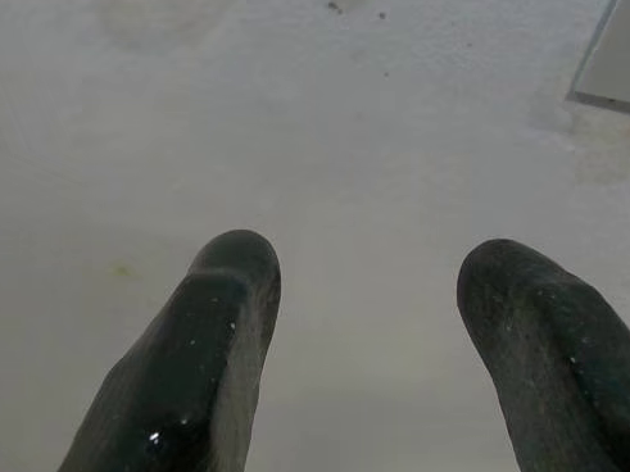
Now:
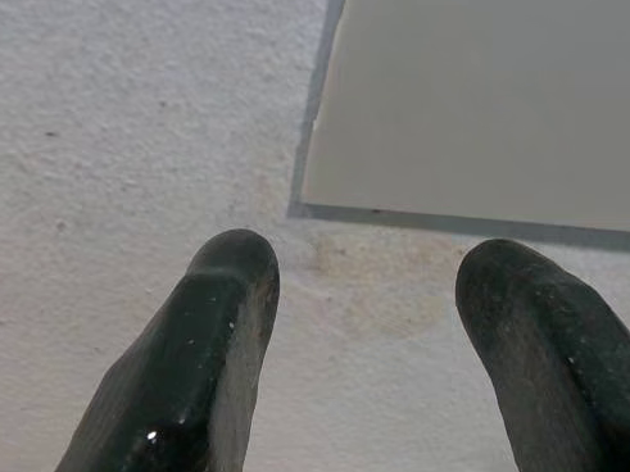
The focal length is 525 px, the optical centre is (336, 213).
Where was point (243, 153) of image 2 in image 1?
[554, 62]
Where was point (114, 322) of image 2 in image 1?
[459, 153]
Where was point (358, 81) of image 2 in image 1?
[619, 29]
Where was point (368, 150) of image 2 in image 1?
[615, 65]
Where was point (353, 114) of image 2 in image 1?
[612, 46]
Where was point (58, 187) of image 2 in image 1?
[463, 73]
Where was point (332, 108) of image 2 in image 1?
[603, 42]
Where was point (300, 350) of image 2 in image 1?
[548, 185]
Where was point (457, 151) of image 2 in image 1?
out of view
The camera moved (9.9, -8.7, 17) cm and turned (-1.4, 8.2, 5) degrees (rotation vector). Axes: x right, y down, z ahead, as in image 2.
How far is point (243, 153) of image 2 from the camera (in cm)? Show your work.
Match in image 1: (554, 62)
Lens distortion: small
Corrected for the turn = (554, 62) rotated by (1.4, -8.2, -5) degrees = (458, 41)
Disparity in x = 458 - 243 = 215 px
Pixels from centre = 458 - 336 = 122 px
Depth = (focal length * move right - pixels from centre * move ahead) / disparity = (525 * 9.9 - 122 * 17) / 215 = (5197.5 - 2074) / 215 = 3123.5 / 215 = 14.5 cm
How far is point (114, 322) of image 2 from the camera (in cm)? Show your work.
Match in image 1: (459, 153)
Lens distortion: small
Corrected for the turn = (459, 153) rotated by (1.4, -8.2, -5) degrees = (376, 134)
Disparity in x = 376 - 114 = 262 px
Pixels from centre = 376 - 336 = 40 px
Depth = (focal length * move right - pixels from centre * move ahead) / disparity = (525 * 9.9 - 40 * 17) / 262 = (5197.5 - 680) / 262 = 4517.5 / 262 = 17.2 cm
